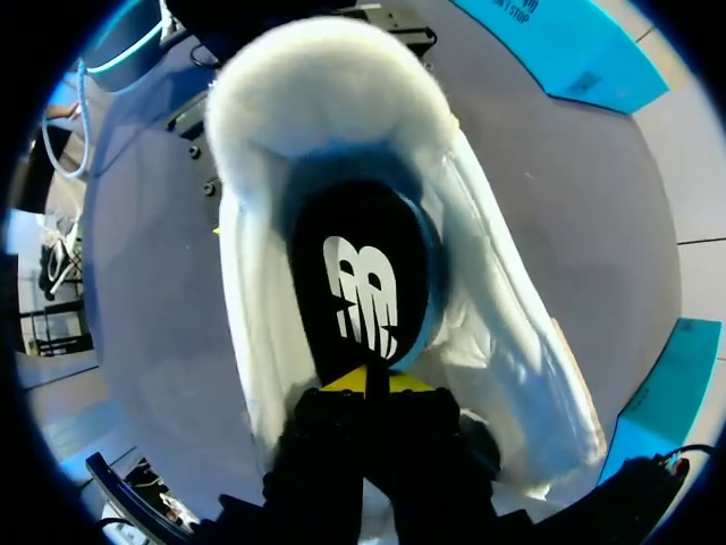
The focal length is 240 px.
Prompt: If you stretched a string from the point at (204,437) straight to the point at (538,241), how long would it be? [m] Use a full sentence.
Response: The straight-line distance between the point at (204,437) and the point at (538,241) is 0.325 metres.

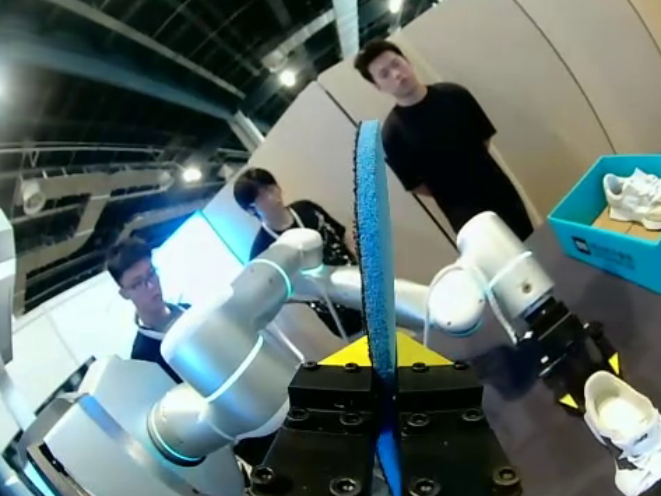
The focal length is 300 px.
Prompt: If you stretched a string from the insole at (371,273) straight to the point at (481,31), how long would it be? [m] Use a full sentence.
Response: The straight-line distance between the insole at (371,273) and the point at (481,31) is 2.033 metres.

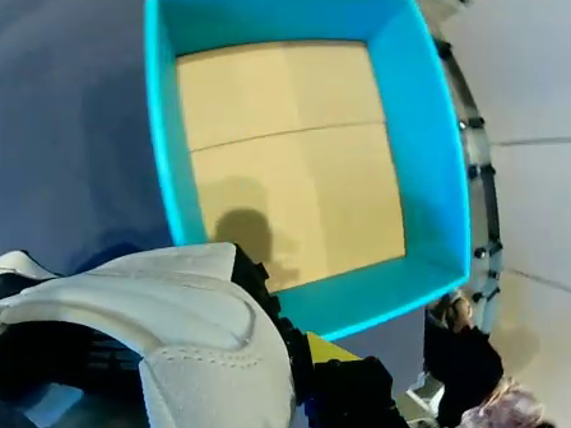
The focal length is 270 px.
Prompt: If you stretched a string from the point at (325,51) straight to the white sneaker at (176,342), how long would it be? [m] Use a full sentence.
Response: The straight-line distance between the point at (325,51) and the white sneaker at (176,342) is 0.405 metres.

